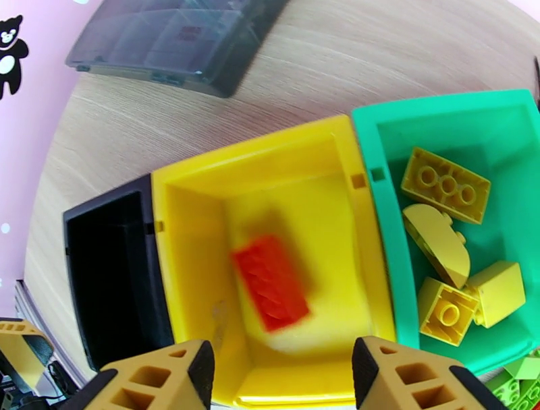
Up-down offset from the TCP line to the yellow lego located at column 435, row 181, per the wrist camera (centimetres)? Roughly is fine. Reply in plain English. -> In the wrist view, the vertical jog that puts the tool tip in line with the yellow lego located at column 435, row 181 is 3 centimetres up.
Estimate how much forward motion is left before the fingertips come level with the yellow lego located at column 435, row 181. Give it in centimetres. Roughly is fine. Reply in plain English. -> In the gripper's forward direction, the gap from the tips to the yellow lego located at column 435, row 181 measures 10 centimetres.
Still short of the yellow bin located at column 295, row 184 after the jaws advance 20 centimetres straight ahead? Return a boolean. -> false
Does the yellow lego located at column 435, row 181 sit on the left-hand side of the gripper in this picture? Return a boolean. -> false
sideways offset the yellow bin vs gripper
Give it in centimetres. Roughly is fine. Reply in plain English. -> The left/right gap between the gripper fingers and the yellow bin measures 1 centimetre to the right.
